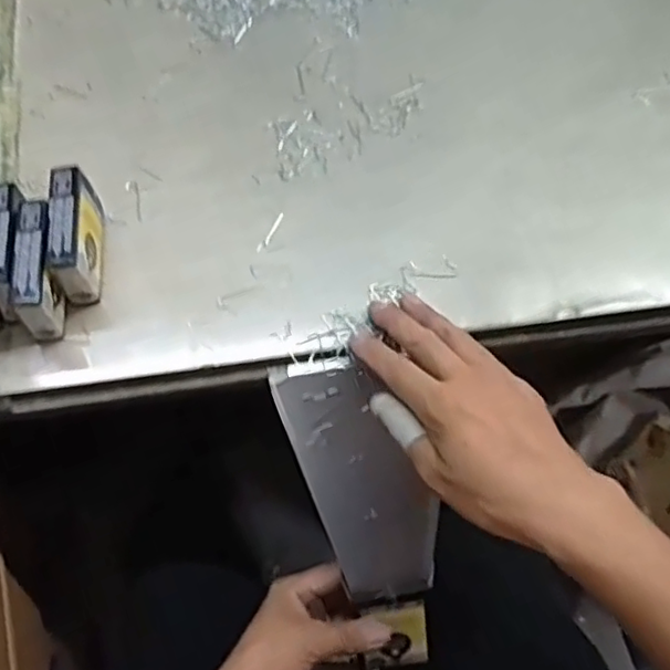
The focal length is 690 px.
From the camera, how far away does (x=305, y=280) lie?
0.461m

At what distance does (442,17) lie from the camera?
56.4 cm

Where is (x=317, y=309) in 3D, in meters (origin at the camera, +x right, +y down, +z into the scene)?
(-0.012, -0.017, 0.453)

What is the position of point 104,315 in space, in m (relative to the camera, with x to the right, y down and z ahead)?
(-0.153, -0.013, 0.445)

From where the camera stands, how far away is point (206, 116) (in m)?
0.511

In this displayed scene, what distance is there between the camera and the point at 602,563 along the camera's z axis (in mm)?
350

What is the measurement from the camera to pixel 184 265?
1.519 feet

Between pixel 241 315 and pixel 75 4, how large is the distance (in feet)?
1.069

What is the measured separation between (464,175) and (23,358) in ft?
1.095

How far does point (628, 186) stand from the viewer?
1.702 feet

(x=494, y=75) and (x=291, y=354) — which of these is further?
(x=494, y=75)

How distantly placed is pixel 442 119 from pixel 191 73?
19.7 cm

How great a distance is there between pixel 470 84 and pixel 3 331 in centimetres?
38.6

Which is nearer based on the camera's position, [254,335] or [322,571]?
[254,335]

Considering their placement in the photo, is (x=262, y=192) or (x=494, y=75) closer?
(x=262, y=192)

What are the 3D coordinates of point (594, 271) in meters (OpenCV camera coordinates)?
(0.173, -0.043, 0.483)

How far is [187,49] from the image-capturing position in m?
0.539

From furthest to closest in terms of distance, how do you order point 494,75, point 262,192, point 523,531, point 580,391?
1. point 580,391
2. point 494,75
3. point 262,192
4. point 523,531

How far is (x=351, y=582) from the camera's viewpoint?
47.5 centimetres

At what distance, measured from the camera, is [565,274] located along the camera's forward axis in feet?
1.571

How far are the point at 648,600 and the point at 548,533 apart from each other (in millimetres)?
54

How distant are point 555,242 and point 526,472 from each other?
198 mm

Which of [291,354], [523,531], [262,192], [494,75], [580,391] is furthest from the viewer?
[580,391]
